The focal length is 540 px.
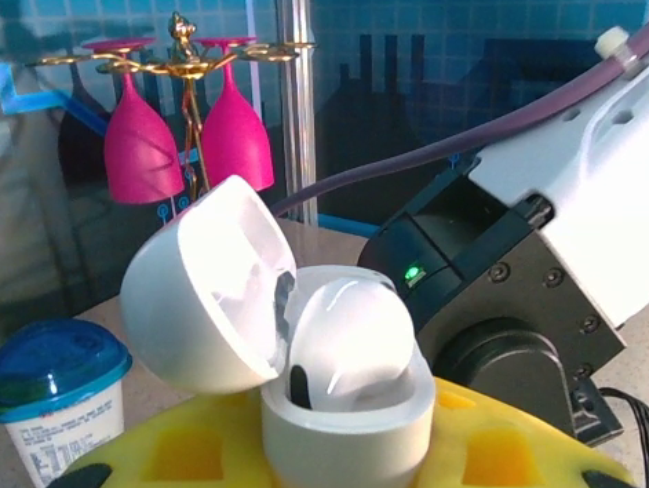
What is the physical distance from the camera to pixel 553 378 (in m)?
0.148

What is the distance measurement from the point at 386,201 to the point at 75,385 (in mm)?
598

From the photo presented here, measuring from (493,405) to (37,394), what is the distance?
367 millimetres

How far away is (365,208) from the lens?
908 millimetres

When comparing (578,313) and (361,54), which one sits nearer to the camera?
(578,313)

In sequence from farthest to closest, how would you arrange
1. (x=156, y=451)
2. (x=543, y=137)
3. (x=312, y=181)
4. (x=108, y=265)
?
(x=312, y=181), (x=108, y=265), (x=543, y=137), (x=156, y=451)

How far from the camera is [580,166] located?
0.497 feet

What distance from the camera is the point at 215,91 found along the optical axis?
767 mm

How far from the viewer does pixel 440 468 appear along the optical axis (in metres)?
0.063

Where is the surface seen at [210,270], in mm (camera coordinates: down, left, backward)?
(3, 13, -63)

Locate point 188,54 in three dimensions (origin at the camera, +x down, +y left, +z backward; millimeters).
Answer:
(-170, 122, -473)

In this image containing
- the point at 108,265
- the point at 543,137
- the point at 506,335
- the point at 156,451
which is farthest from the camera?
the point at 108,265

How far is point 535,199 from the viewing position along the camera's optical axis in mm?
154

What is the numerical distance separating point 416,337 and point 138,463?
100mm

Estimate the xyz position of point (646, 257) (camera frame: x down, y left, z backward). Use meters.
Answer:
(0.004, -0.097, -0.159)

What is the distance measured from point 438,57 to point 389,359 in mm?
742

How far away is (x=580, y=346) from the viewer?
0.534ft

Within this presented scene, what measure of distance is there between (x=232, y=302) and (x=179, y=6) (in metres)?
0.718

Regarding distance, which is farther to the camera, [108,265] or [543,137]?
[108,265]

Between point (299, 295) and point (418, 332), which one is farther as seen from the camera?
point (418, 332)

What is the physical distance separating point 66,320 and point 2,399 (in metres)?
0.076

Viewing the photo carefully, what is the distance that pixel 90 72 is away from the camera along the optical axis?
1.990ft

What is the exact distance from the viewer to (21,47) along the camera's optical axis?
0.541 metres
